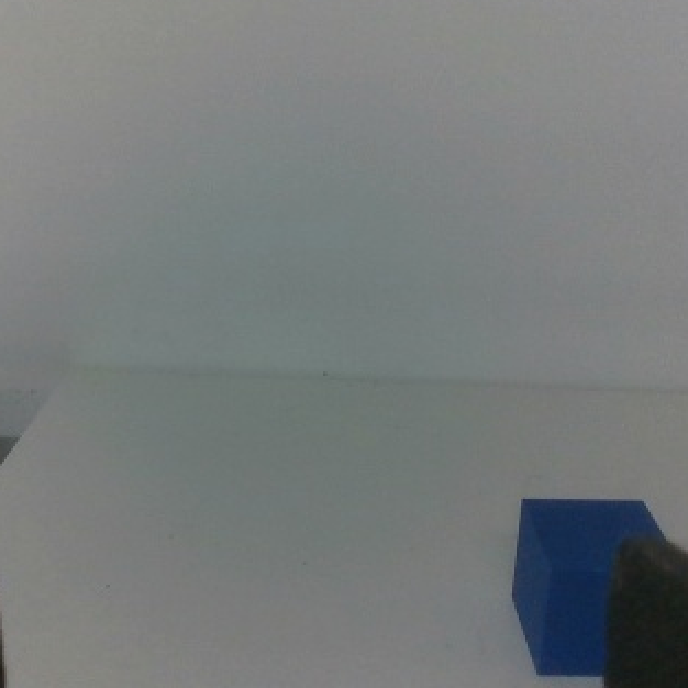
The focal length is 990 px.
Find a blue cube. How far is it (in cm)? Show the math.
Position in the image: (574, 530)
Edge pixels: (581, 673), (589, 500)
Size in the image = √((589 − 581)² + (673 − 500)²) = 173 px
Actual size ≈ 7.0 cm
Distance from the camera = focal length × actual size / size in the image = 990 × 7.0 / 173 = 40.1 cm
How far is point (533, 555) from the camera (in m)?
0.405
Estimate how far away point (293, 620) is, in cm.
42.6
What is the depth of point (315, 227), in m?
0.614
